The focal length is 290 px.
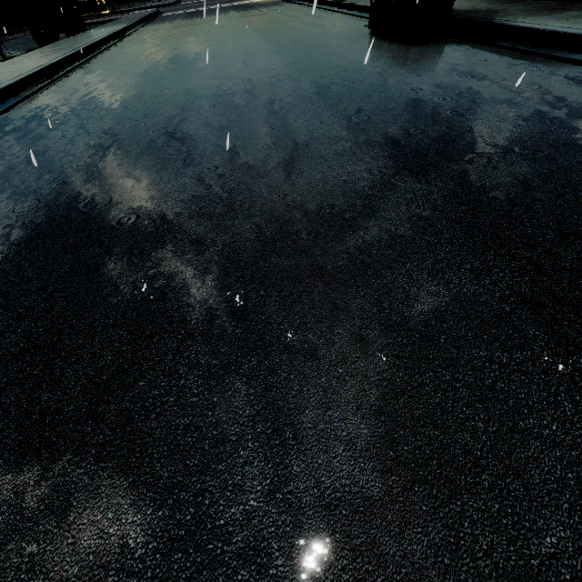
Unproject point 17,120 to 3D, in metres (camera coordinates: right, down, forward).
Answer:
(-5.55, -3.46, 5.91)

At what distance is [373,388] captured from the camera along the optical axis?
1483 millimetres

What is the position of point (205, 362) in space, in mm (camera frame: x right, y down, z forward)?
(-498, 413, 1686)

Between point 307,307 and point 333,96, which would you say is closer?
point 307,307

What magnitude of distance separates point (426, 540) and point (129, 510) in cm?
120

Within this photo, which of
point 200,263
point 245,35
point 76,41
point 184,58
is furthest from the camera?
point 76,41

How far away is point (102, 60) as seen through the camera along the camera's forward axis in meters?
10.6

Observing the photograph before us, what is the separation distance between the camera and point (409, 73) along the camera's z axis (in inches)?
211

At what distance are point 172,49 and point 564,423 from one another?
47.3 feet

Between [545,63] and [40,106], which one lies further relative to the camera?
[40,106]

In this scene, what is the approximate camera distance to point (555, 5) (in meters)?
7.17

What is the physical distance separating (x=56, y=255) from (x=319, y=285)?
2336 mm

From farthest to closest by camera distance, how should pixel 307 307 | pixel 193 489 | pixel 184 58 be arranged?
pixel 184 58, pixel 307 307, pixel 193 489

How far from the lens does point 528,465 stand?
1204 millimetres

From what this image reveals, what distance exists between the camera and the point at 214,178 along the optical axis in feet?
10.7

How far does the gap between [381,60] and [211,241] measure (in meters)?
6.47

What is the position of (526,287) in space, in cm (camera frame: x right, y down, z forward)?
(147, -2, 182)

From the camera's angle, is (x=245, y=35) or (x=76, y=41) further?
(x=76, y=41)

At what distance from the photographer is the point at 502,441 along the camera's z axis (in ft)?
4.17

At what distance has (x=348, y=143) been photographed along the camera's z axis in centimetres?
354

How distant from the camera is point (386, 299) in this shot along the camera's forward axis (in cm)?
186

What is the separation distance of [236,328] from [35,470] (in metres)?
1.16

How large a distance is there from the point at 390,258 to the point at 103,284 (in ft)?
7.15
